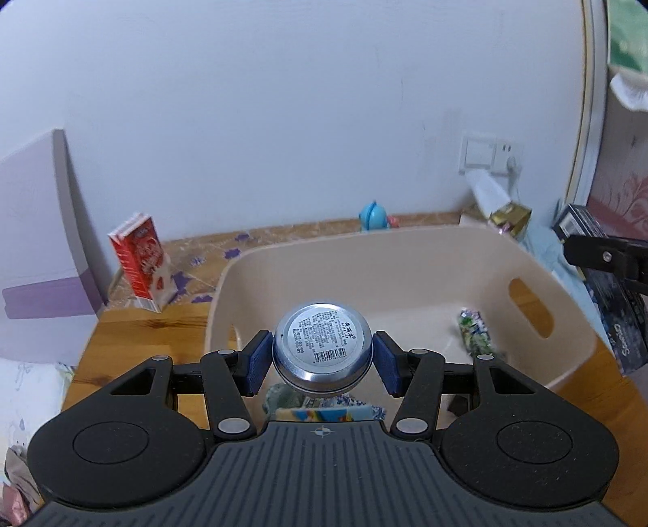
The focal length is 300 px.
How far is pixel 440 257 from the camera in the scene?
0.314m

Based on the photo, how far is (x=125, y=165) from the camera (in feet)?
1.496

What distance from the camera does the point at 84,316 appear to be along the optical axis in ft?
1.608

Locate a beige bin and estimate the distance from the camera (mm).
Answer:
[405,260], 310 mm

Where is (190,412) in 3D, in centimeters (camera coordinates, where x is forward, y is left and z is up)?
(25.9, 13.6, -14.8)

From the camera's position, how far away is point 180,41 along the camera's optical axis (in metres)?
0.352

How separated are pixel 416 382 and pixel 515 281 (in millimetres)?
268

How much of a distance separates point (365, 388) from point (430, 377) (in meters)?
0.216

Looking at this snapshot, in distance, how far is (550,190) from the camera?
23.94 inches

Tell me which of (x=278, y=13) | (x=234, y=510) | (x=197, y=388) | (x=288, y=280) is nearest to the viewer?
(x=234, y=510)

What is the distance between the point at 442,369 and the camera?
90 mm

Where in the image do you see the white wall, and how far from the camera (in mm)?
(284, 101), 449 mm

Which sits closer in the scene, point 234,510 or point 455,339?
point 234,510

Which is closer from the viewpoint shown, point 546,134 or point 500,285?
point 500,285

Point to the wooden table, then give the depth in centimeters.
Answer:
[134,337], 34.4 centimeters

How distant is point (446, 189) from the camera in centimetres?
57.8

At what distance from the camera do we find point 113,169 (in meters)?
0.453

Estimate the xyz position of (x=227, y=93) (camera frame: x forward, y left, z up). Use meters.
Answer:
(0.424, 0.160, 0.287)

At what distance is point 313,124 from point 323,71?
96 millimetres

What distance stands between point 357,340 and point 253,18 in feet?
1.645
